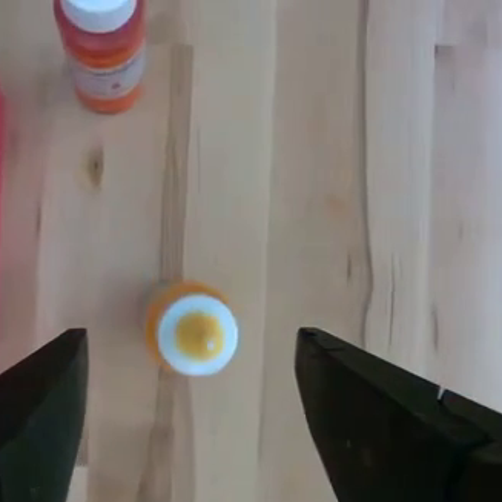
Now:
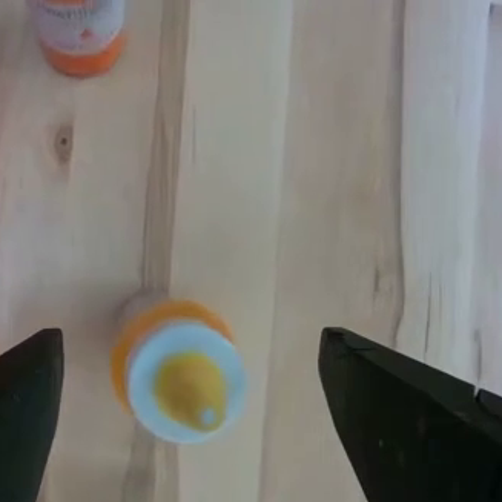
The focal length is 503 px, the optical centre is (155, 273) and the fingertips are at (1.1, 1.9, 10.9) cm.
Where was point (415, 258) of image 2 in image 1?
[380, 249]
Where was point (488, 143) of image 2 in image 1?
[438, 156]
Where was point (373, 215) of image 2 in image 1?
[345, 216]
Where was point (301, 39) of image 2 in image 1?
[282, 77]
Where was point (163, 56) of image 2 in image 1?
[172, 95]
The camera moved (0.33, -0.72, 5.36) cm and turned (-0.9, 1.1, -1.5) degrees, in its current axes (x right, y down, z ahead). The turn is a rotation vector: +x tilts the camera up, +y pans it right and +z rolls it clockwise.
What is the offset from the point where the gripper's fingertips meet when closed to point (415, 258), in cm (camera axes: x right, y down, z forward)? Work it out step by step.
Same point in image 1: (380, 249)
Lens distortion: small
With the camera's turn undone = (380, 249) rotated by (0.9, -1.1, 1.5) degrees = (369, 247)
Shift in x = 369 - 415 = -46 px
Pixels from centre = 369 - 155 = 214 px
Depth = (focal length × move right - pixels from centre × move ahead) / shift = (503 × 0.33 - 214 × 5.36) / (-46) = (165.99 - 1147.04) / (-46) = -981.05 / (-46) = 21.3 cm
Right of the camera = (x - centre x) × depth / focal length = (415 - 155) × 21.3 / 503 = 11.0 cm
Down from the camera = (y - centre y) × depth / focal length = (258 - 273) × 21.3 / 503 = -0.6 cm
Offset = (right, down, depth) - fingertips = (11.0, -0.6, 21.3) - (1.1, 1.9, 10.9) = (9.9, -2.5, 10.4) cm
Would closing now pinch that exact spot? no
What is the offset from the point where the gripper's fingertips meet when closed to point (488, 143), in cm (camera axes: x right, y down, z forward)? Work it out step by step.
Same point in image 1: (438, 156)
Lens distortion: small
With the camera's turn undone = (438, 156) rotated by (0.9, -1.1, 1.5) degrees = (429, 156)
Shift in x = 429 - 488 = -59 px
Pixels from centre = 429 - 155 = 274 px
Depth = (focal length × move right - pixels from centre × move ahead) / shift = (503 × 0.33 - 274 × 5.36) / (-59) = (165.99 - 1468.64) / (-59) = -1302.65 / (-59) = 22.1 cm
Right of the camera ≈ 14.9 cm
Down from the camera ≈ -5.8 cm
Offset = (right, down, depth) - fingertips = (14.9, -5.8, 22.1) - (1.1, 1.9, 10.9) = (13.8, -7.7, 11.2) cm
Would closing now pinch that exact spot? no
